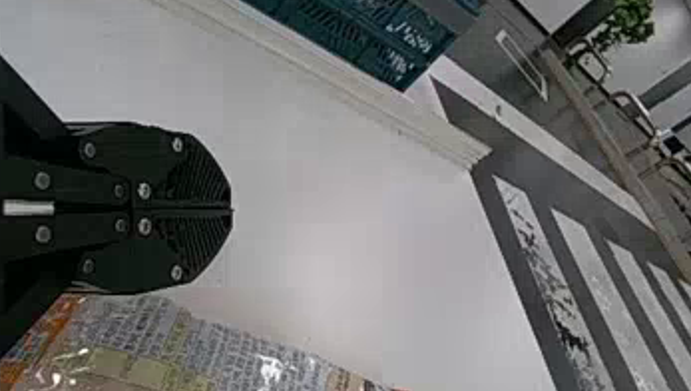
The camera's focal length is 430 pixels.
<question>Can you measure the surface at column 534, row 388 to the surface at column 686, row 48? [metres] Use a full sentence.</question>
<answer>In the real scene, the surface at column 534, row 388 and the surface at column 686, row 48 are separated by 13.172 m, point to point.</answer>
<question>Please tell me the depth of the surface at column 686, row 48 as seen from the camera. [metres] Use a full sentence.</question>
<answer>Looking through the camera, the surface at column 686, row 48 is about 10.132 m away.</answer>
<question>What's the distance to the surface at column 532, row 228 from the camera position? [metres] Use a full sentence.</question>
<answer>The estimated depth of the surface at column 532, row 228 from the camera is 2.774 m.</answer>
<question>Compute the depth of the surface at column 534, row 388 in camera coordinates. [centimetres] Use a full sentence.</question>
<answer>From the viewpoint of this photo, the surface at column 534, row 388 is 43.2 cm away.</answer>
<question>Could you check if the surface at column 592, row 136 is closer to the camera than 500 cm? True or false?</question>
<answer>false</answer>
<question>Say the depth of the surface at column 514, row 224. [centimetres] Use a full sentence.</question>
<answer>The camera sees the surface at column 514, row 224 at a depth of 261.1 cm.</answer>
